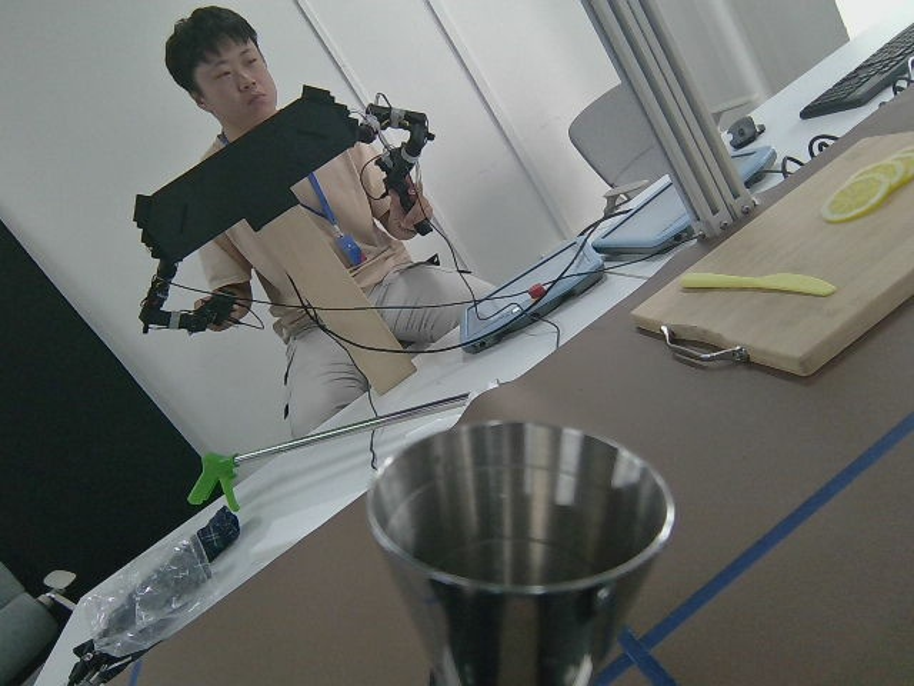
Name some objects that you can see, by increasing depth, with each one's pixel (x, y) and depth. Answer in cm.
- wooden cutting board: [869, 259], 50.8 cm
- yellow plastic knife: [780, 282], 54.6 cm
- lemon slice: [893, 169], 58.2 cm
- lemon slice: [863, 193], 58.3 cm
- clear plastic bag: [169, 585], 94.7 cm
- green grabber tool: [219, 469], 121.2 cm
- black keyboard: [889, 63], 121.9 cm

